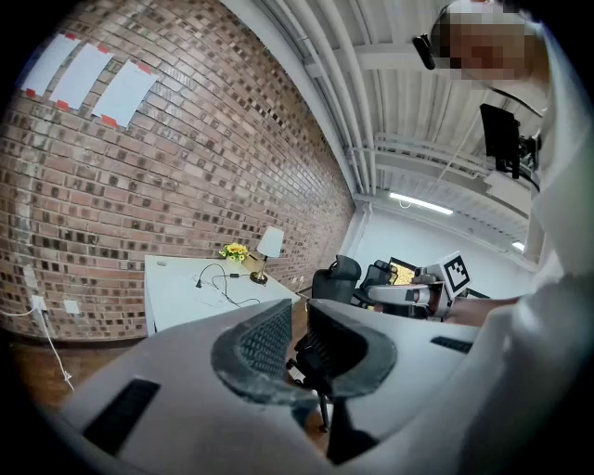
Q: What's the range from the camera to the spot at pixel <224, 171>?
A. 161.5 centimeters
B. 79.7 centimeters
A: B. 79.7 centimeters
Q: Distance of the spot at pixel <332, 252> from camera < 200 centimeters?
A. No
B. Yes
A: A. No
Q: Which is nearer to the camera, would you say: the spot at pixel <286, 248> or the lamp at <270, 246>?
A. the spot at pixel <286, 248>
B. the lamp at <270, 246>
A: B. the lamp at <270, 246>
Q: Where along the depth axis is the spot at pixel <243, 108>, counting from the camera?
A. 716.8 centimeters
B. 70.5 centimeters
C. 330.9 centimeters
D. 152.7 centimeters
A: B. 70.5 centimeters
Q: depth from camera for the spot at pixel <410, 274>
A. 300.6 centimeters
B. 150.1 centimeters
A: A. 300.6 centimeters
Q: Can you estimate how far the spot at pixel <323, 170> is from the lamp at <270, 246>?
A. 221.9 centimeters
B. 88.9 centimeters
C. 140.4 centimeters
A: C. 140.4 centimeters
